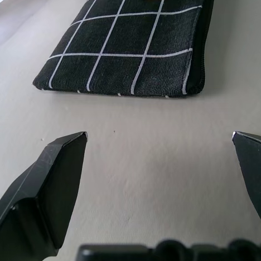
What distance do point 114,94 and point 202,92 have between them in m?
0.059

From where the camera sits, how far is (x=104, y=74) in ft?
0.518

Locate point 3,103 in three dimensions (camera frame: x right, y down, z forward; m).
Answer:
(-0.117, -0.025, 0.207)

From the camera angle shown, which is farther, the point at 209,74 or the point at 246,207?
the point at 209,74

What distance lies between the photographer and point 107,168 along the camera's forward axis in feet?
0.429

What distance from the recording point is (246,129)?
0.110m

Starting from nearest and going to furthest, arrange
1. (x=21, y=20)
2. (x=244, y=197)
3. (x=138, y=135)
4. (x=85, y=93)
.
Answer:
1. (x=244, y=197)
2. (x=138, y=135)
3. (x=85, y=93)
4. (x=21, y=20)

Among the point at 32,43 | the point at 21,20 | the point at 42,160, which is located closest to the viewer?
the point at 42,160

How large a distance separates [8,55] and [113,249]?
27.1cm

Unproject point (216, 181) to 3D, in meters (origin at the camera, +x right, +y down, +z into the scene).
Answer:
(0.041, 0.024, 0.103)

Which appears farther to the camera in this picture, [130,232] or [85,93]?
[85,93]

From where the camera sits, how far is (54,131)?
164mm

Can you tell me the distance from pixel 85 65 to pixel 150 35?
5.4 centimetres

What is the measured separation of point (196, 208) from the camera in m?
0.101

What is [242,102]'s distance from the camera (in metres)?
0.118

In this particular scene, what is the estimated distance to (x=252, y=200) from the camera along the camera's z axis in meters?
0.086

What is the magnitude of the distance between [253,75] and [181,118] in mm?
49

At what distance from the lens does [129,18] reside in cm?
17.5

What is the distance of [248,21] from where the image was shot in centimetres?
14.6

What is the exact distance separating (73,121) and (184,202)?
0.097 meters

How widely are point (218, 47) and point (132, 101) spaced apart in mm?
69

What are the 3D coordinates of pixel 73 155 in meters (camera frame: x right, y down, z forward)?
(-0.022, 0.010, 0.087)

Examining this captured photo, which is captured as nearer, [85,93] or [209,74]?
[209,74]
